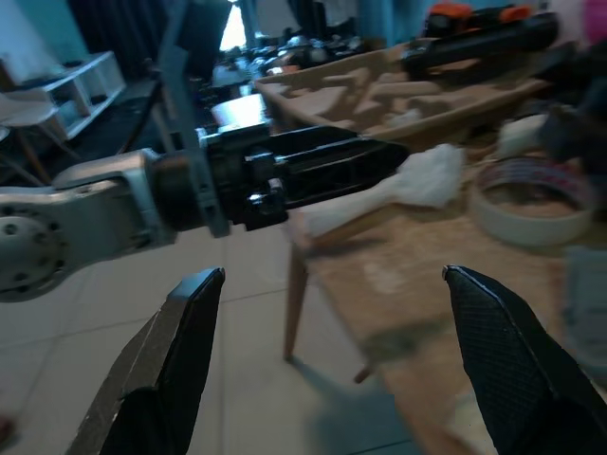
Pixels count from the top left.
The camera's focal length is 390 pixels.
Prompt: The spot at <71, 183> closer than 0.4 metres to the lens? Answer yes or no.
Response: yes

Prompt: Report the depth difference of the spot at <156, 243> with respect to the spot at <434, 424>. In m, please. Just the number.
Response: 0.060

Prompt: Depth to the spot at <184, 375>, please. In m, please. Just the number.
Response: 0.077

